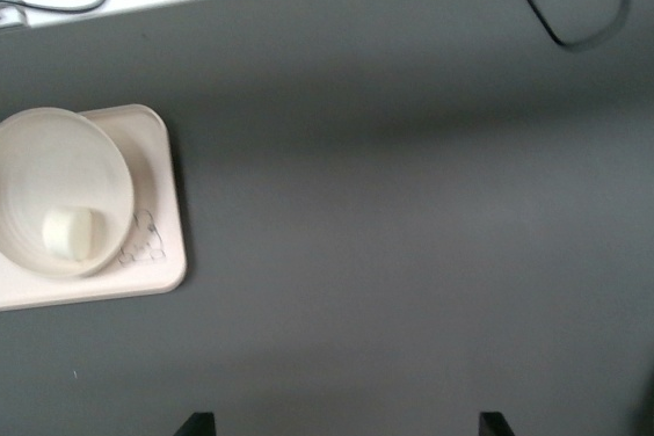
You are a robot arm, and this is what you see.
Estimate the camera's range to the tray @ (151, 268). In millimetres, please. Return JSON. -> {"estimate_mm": 547}
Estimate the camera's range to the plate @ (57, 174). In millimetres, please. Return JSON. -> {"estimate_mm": 541}
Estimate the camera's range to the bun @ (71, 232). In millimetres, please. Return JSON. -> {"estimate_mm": 548}
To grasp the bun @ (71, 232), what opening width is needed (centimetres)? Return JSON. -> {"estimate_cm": 6.2}
